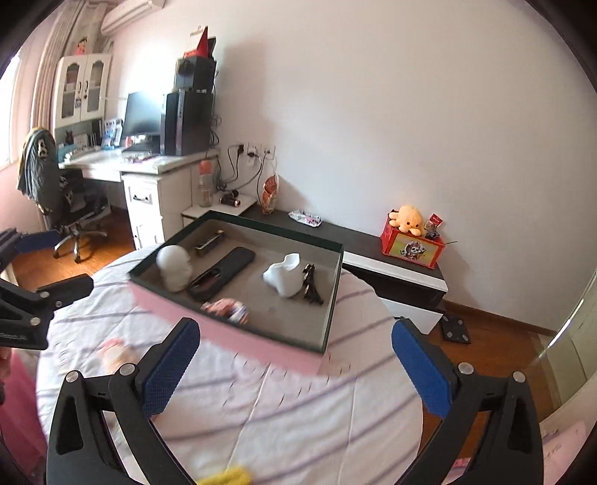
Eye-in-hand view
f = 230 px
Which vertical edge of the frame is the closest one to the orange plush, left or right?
Right.

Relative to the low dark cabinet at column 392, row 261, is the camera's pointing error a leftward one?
Yes.

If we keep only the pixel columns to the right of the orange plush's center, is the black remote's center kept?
No.

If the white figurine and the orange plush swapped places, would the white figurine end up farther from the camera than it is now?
Yes.

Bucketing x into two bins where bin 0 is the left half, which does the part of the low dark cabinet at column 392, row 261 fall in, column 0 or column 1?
Column 1.

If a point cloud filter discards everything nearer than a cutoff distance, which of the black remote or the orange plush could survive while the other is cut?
The orange plush.

